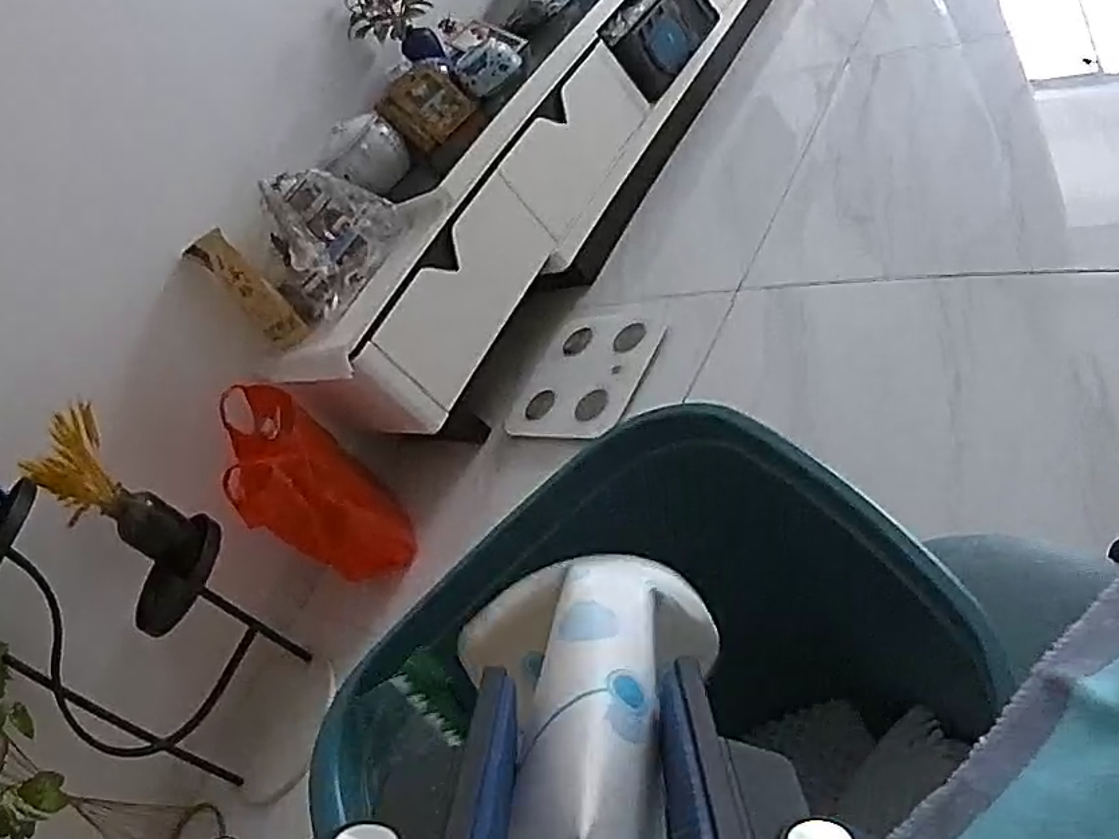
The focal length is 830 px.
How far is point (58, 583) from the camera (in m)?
1.297
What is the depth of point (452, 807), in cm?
8.5
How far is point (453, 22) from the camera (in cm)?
182.1
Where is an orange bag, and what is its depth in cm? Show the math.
Pixel: (294, 484)
Opposite edges: (267, 529), (344, 451)
Size in pixels = √((344 - 267)² + (529 - 451)²) = 110 px
True size ≈ 20.3 cm
Distance = focal length · true size / size in pixels = 830 · 20.3 / 110 = 153.2 cm
